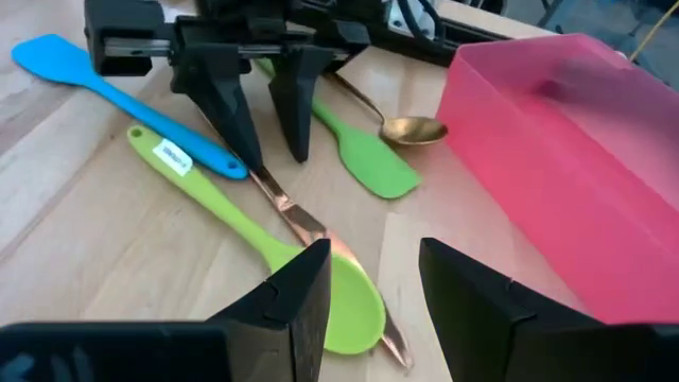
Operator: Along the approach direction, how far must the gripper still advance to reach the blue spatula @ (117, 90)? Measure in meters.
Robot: Roughly 0.161 meters.
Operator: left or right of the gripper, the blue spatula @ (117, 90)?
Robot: My answer: left.
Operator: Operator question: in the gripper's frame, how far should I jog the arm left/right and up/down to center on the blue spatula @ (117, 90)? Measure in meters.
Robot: Shift 0.174 meters to the left and 0.038 meters up.
